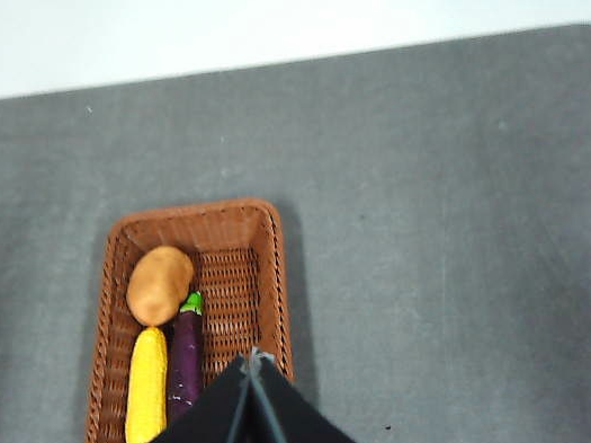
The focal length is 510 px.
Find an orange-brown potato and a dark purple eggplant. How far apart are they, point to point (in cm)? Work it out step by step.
Orange-brown potato: at (160, 284), depth ~ 52.4 cm
Dark purple eggplant: at (185, 359), depth ~ 50.4 cm
Gap in the image plane ~ 7.9 cm
Depth gap = 52.4 - 50.4 = 2.0 cm
Straight-line distance = sqrt(gap in the image plane**2 + depth gap**2) = sqrt(7.9**2 + 2.0**2) = 8.1 cm
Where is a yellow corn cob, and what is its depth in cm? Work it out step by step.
Position in the image: (146, 390)
Edges: (128, 390), (165, 391)
Size in the image = sqrt((165 - 128)**2 + (391 - 390)**2) = 37 px
True size ~ 3.6 cm
Depth = focal length * true size / size in the image = 510 * 3.6 / 37 = 49.6 cm
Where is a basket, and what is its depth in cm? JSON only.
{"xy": [229, 299], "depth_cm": 57.2}
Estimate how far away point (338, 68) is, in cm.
73.1
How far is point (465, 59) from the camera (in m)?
0.705
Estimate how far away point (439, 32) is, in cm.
70.7
